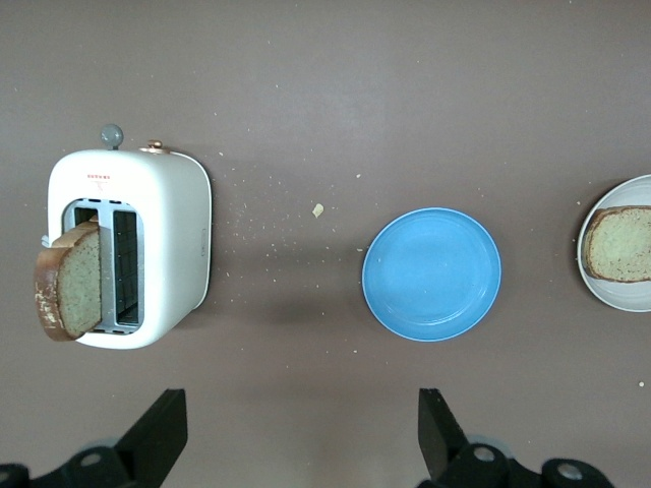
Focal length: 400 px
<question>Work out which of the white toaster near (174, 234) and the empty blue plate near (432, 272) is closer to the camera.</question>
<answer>The white toaster.</answer>
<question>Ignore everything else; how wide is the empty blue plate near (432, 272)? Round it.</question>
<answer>20 cm.</answer>
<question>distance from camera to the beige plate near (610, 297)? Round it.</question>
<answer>57 cm.</answer>
